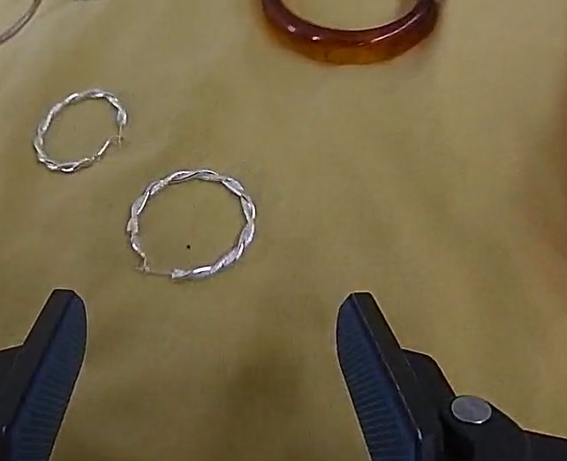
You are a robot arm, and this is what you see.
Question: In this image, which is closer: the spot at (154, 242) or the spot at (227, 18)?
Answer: the spot at (154, 242)

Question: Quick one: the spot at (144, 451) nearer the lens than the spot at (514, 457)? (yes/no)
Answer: no

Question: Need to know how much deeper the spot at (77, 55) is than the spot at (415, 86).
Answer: 1.3 in

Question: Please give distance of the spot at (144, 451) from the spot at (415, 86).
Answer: 5.7 in

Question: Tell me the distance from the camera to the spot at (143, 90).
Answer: 7.8 in

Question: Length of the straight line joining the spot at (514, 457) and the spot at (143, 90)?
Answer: 7.0 in

